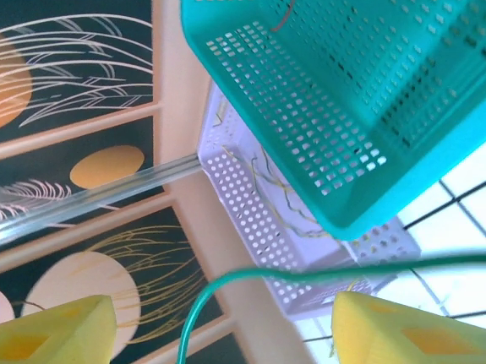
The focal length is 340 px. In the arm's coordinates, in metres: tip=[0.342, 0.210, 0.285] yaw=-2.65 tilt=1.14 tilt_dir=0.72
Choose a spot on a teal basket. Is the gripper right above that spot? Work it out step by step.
Teal basket: pixel (361, 95)
Going straight down, the gripper lands: right of the picture
Offset right in the picture ~ -0.189 m
Offset up in the picture ~ -0.061 m
Picture right, in the arm's axes = (cos(yaw), sin(yaw)) = (cos(-2.65), sin(-2.65)) = (-0.882, -0.472)
Picture up, in the arm's axes = (-sin(yaw), cos(yaw)) = (0.472, -0.882)
Move = offset right * picture right + offset up * picture up = -0.189 * (-0.882, -0.472) + (-0.061) * (0.472, -0.882) = (0.138, 0.143) m
Goal = tip + move = (0.342, 0.210) + (0.138, 0.143) = (0.480, 0.353) m
Distance to move = sqrt(0.138**2 + 0.143**2) = 0.199 m
Lined up (within 0.02 m)? 0.199 >= 0.02, so no
